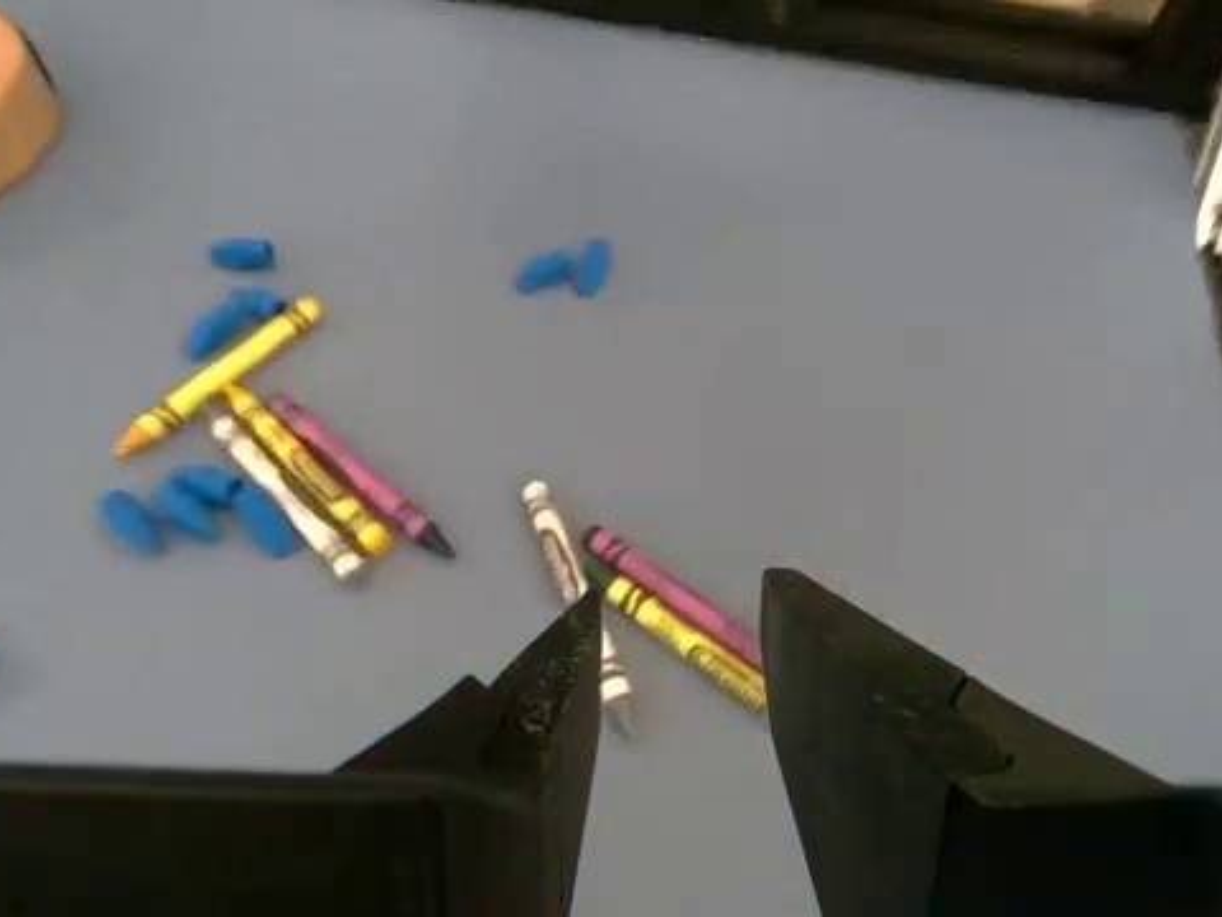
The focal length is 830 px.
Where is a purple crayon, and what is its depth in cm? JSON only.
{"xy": [309, 429], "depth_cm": 28.4}
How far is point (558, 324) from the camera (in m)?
0.329
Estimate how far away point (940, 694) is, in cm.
7.1
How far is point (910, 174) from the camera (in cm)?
40.6
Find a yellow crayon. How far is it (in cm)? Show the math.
Position in the image: (151, 429)
Opposite edges: (115, 454), (314, 303)
Apparent size = √((314 - 115)² + (454 - 303)²) = 250 px
Actual size ≈ 8.9 cm
Depth = focal length × actual size / apparent size = 830 × 8.9 / 250 = 29.5 cm
